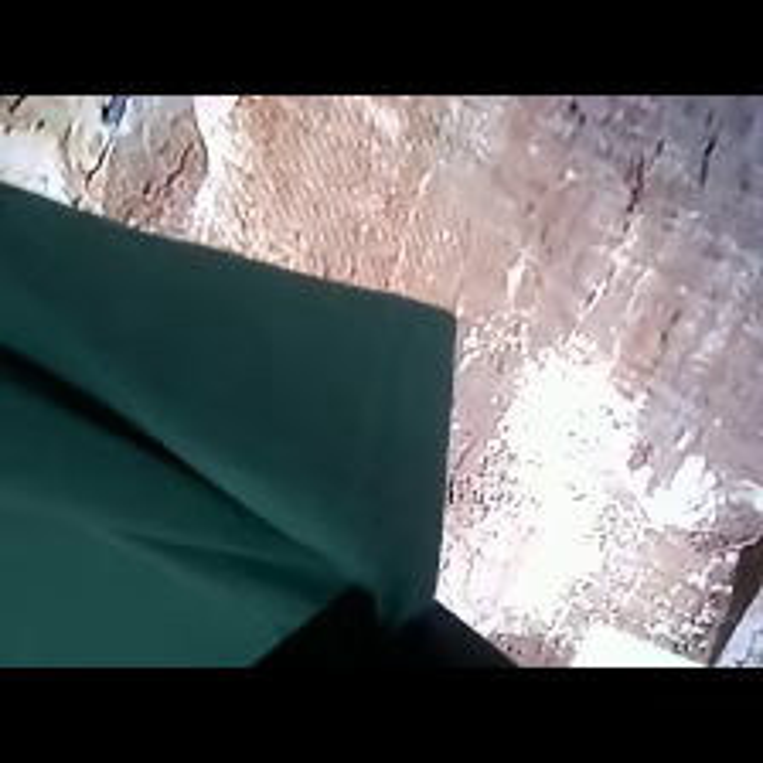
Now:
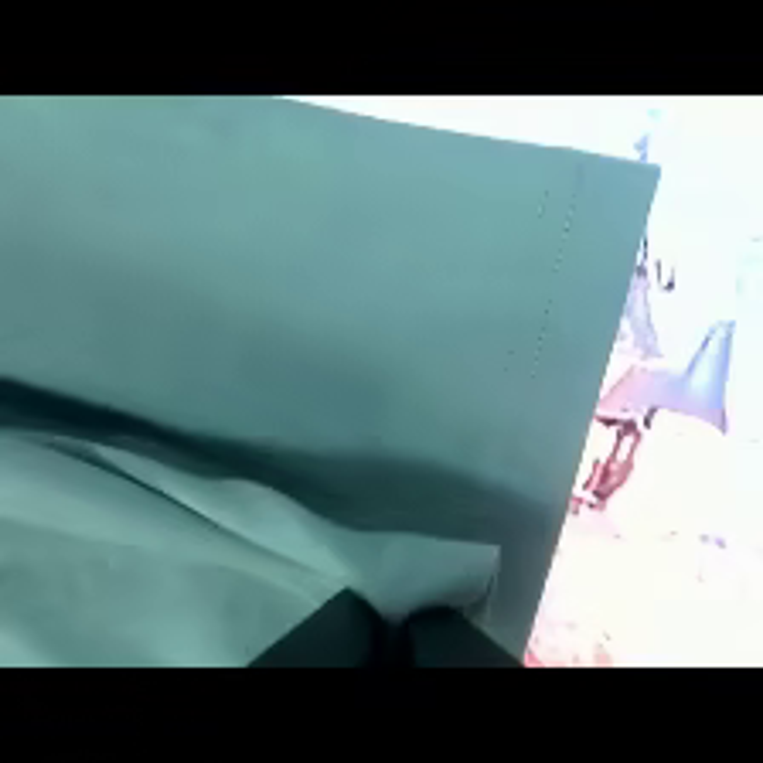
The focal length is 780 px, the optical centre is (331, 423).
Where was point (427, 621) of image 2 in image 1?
on the gripper
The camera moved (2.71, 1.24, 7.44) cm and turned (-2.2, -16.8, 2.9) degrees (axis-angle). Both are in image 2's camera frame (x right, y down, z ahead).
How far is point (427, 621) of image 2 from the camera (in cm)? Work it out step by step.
Same point in image 1: it moves with the camera, so can't triangulate
Depth by eye: about 16.0 cm
